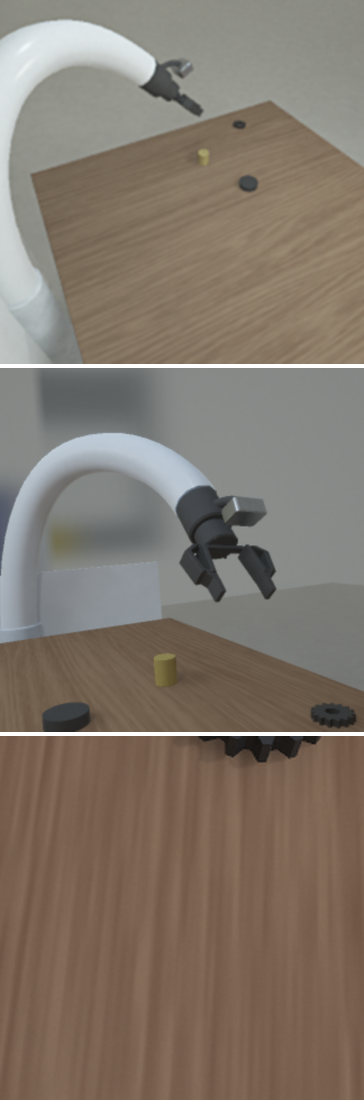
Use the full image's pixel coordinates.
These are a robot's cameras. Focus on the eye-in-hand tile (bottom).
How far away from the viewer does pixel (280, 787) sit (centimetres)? 24.6
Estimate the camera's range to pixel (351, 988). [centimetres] 22.2
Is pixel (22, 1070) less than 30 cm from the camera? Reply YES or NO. YES
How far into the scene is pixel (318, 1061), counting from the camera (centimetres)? 21.3
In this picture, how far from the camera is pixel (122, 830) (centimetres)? 23.5
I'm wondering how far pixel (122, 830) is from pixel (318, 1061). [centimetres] 7.1
